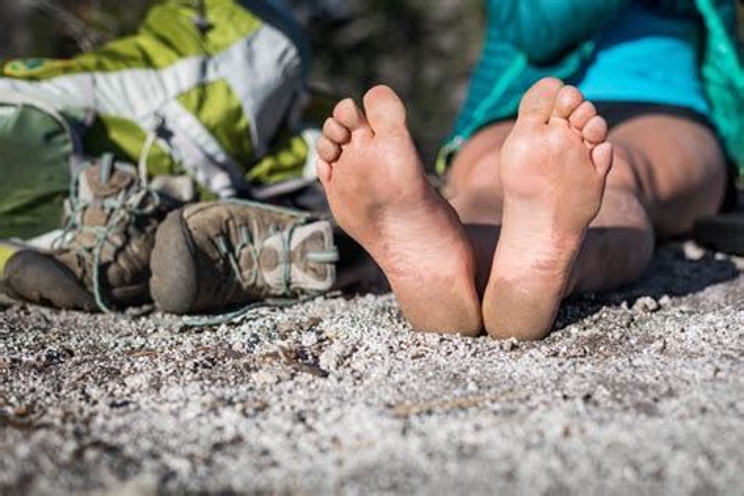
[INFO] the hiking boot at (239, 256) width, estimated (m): 0.11
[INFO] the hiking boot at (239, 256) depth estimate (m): 1.46
